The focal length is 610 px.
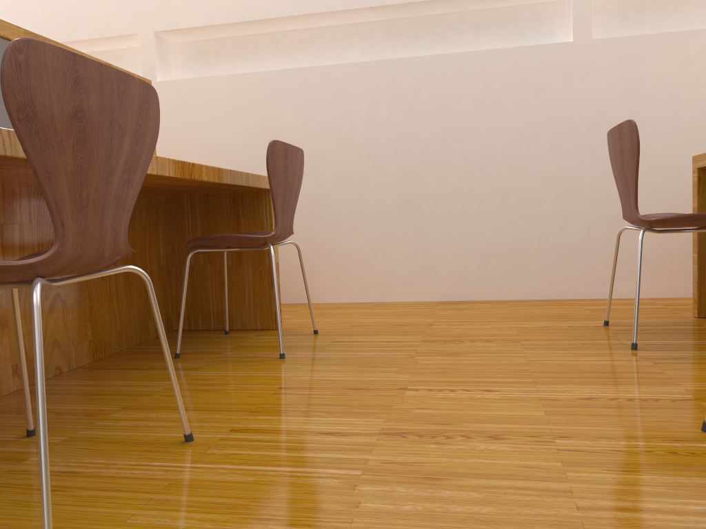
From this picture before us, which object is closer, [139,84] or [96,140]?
[96,140]

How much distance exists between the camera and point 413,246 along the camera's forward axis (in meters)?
3.06

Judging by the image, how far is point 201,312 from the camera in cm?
249

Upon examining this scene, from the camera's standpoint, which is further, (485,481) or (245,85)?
(245,85)

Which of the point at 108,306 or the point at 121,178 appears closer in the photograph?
the point at 121,178

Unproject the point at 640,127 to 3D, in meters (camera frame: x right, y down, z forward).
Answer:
(1.32, -0.63, 2.81)

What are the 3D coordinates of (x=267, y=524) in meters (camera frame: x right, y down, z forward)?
(-0.12, 0.37, 0.86)

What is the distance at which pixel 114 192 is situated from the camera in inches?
40.2

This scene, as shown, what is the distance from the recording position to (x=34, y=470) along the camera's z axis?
43.3 inches

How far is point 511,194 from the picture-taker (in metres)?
2.95

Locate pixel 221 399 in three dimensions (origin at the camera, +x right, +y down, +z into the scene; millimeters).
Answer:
(-320, 331, 1492)

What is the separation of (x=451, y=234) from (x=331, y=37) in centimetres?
126

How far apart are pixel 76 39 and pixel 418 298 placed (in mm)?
2326

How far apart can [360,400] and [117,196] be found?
28.5 inches

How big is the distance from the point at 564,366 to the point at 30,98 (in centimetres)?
141

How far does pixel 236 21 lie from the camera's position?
315 centimetres

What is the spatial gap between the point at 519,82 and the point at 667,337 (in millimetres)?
1451

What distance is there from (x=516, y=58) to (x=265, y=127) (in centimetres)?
128

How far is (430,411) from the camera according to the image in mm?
1333

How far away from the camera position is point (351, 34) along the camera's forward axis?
3258mm

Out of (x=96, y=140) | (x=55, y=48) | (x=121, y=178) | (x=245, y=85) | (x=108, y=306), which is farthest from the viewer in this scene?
(x=245, y=85)

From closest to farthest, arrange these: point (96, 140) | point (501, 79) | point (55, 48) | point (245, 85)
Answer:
point (55, 48), point (96, 140), point (501, 79), point (245, 85)

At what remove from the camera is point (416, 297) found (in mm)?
3081
